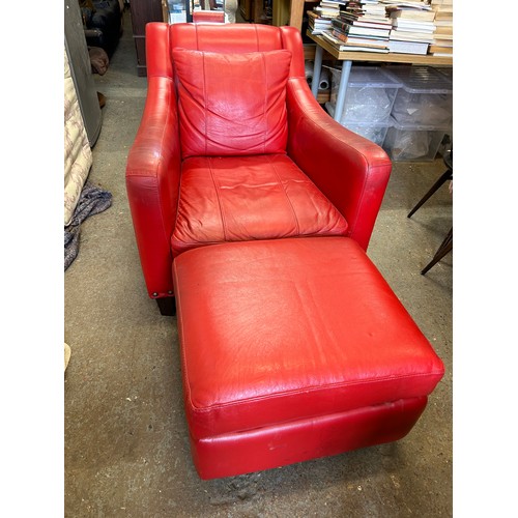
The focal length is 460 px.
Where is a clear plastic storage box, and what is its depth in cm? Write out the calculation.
Location: (366, 94)
Opposite edges: (331, 93), (395, 95)
Size in pixels = √((395 - 331)² + (95 - 93)²) = 64 px
True size ≈ 36.9 cm
Depth = focal length × true size / size in pixels = 460 × 36.9 / 64 = 265.2 cm
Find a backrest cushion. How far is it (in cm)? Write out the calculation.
Location: (232, 102)
Opposite edges: (178, 96), (285, 108)
Size in pixels = √((285 - 178)² + (108 - 96)²) = 108 px
True size ≈ 42.4 cm
Depth = focal length × true size / size in pixels = 460 × 42.4 / 108 = 180.6 cm
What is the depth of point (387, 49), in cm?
219.8
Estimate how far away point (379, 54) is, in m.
2.179
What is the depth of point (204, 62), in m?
1.740
